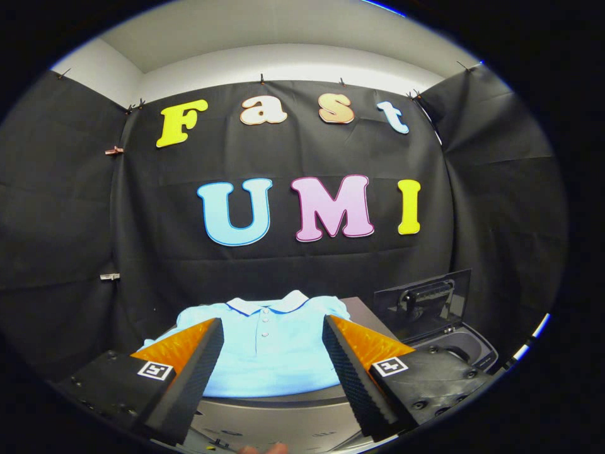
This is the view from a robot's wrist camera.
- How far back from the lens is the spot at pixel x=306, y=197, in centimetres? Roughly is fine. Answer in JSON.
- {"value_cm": 91}
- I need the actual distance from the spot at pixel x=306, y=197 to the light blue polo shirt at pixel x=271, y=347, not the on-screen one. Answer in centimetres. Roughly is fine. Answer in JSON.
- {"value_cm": 76}
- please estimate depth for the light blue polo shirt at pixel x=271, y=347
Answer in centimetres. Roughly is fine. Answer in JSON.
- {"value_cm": 22}
